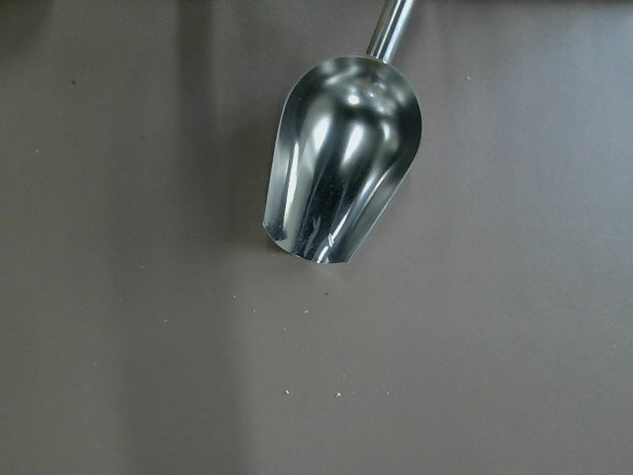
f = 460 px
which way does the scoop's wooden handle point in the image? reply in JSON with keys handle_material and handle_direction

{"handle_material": "metal, not wood", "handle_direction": "toward the top edge, leaning slightly right"}

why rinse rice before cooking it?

Rinsing washes off loose surface starch so the grains come out less sticky.

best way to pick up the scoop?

Grip it by the handle rather than the thin rim, and keep it level if it's carrying anything.

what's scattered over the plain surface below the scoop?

There are a few tiny pale specks, like crumbs or bits of dust.

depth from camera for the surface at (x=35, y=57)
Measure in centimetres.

The surface at (x=35, y=57) lies at roughly 34.0 cm from the camera.

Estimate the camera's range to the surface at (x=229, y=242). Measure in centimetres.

The distance from the camera to the surface at (x=229, y=242) is 34.7 cm.

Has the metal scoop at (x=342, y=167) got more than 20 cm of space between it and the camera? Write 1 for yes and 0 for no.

1

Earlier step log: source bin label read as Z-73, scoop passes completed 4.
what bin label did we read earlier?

The source bin label was read as Z-73.

